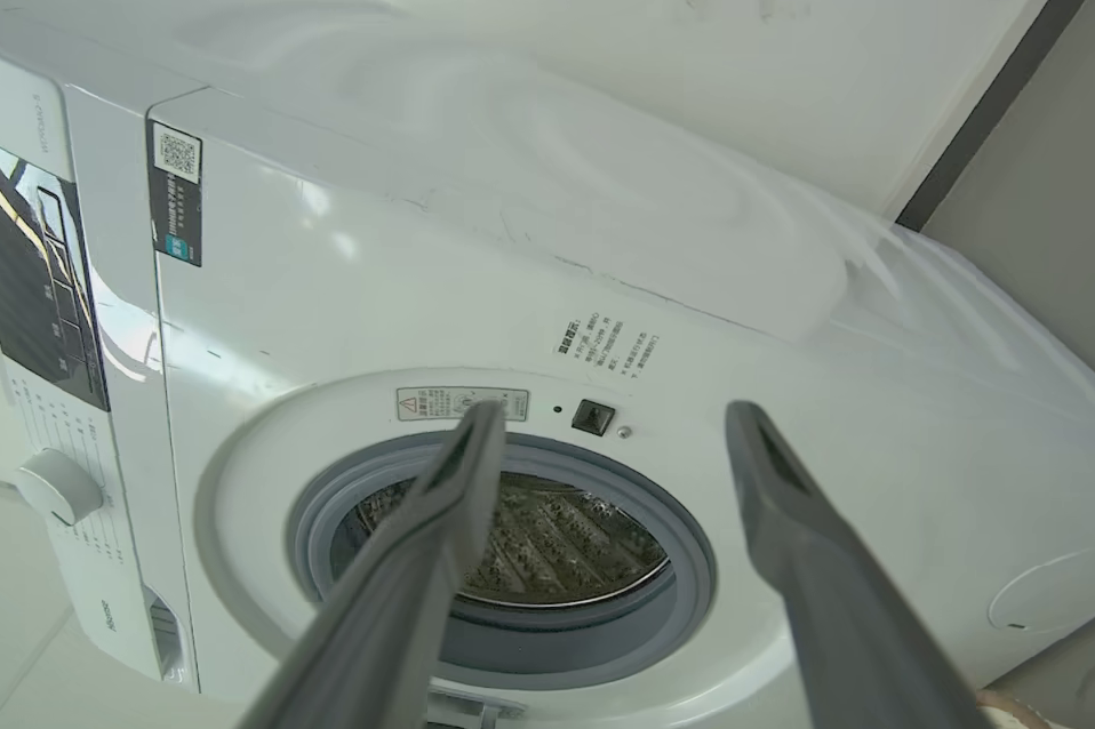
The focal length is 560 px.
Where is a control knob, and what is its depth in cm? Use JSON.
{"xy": [58, 487], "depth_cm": 37.7}
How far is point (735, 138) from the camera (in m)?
0.801
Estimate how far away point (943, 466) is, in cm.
34.9
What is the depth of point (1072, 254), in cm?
60.9
